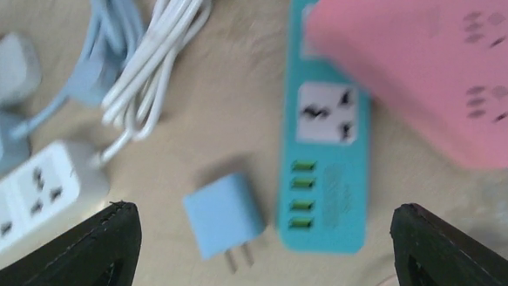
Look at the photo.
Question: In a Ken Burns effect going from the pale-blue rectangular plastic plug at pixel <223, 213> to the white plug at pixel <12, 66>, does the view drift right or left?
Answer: Left.

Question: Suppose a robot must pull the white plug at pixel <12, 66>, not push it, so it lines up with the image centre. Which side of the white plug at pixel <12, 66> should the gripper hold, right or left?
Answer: Right.

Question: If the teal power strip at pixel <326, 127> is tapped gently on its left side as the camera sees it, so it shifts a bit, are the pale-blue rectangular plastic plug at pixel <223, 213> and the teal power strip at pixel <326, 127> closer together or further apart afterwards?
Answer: Further apart.

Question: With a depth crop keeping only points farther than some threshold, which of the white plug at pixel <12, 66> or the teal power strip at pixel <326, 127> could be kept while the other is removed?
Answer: The white plug.

